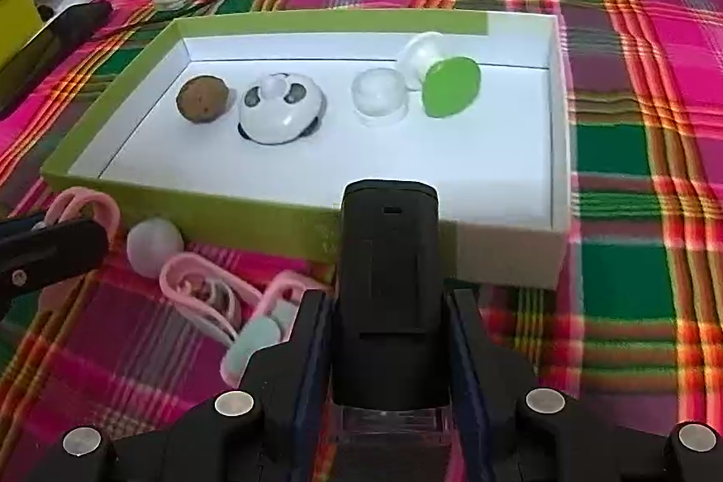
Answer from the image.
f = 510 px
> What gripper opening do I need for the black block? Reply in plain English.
1 inch wide.
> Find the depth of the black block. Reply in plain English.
4 inches from the camera.
